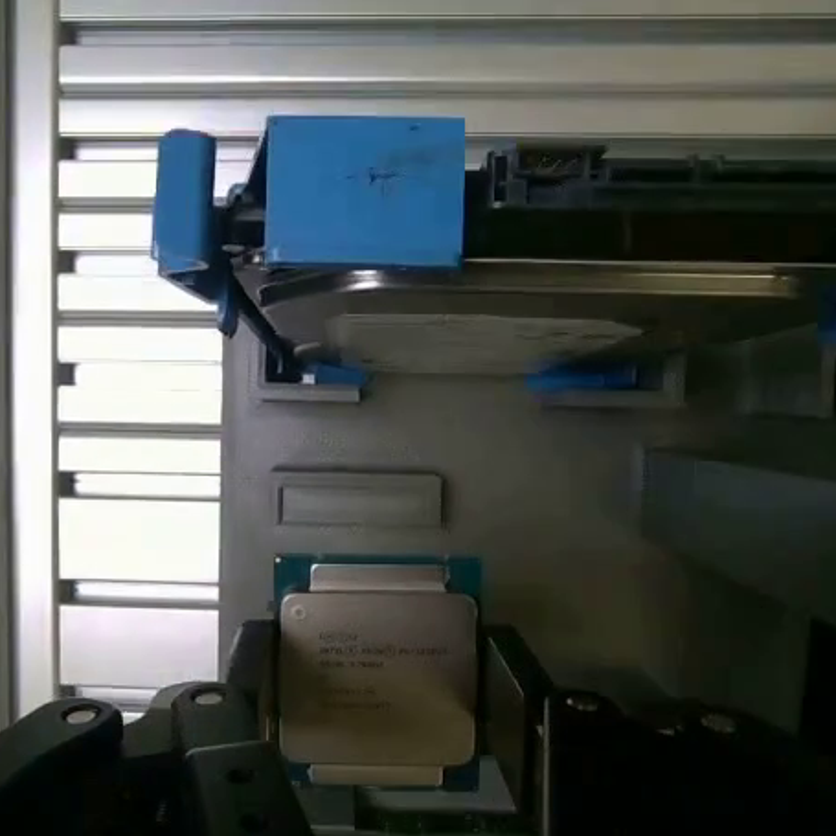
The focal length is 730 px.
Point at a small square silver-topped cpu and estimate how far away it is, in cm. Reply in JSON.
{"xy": [377, 675], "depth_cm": 13.8}
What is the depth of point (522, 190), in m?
0.098
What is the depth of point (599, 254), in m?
0.098
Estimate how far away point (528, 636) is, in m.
0.249
